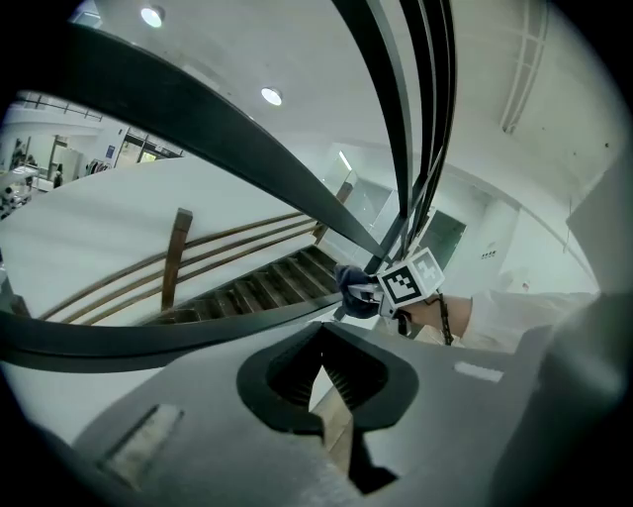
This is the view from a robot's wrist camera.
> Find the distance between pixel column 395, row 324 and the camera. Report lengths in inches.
Approx. 10.4 inches.
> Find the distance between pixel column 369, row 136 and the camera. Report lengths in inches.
Approx. 87.0 inches.
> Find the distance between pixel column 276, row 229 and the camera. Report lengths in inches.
Approx. 74.5 inches.
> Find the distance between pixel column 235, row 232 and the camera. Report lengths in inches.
Approx. 58.0 inches.
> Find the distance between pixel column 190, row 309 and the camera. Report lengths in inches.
Approx. 52.1 inches.
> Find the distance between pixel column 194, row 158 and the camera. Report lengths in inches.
Approx. 35.5 inches.
